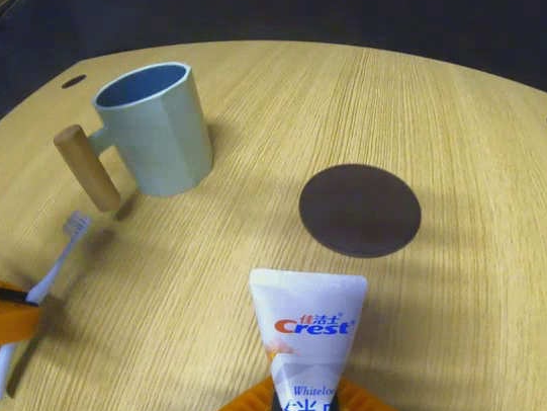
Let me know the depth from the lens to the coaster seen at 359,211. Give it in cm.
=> 21.6 centimetres
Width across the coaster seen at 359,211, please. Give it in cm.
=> 8.5 centimetres
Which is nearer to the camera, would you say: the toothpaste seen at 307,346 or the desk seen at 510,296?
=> the toothpaste
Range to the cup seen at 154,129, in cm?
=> 18.0 centimetres
